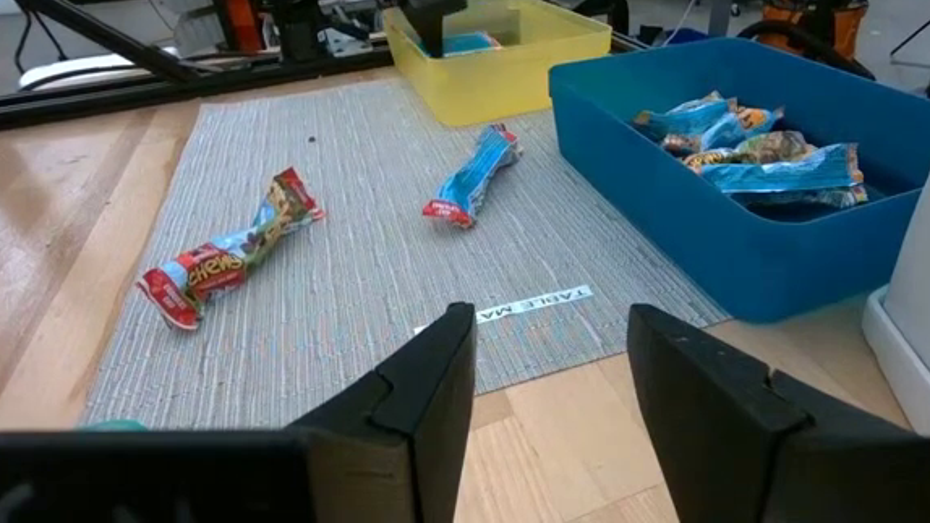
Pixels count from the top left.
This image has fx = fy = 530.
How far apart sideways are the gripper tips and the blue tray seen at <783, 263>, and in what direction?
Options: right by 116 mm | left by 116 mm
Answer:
right by 116 mm
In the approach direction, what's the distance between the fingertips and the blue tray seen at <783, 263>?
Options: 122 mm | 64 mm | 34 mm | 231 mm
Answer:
122 mm
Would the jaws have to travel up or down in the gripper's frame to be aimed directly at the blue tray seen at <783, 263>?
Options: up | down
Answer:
down
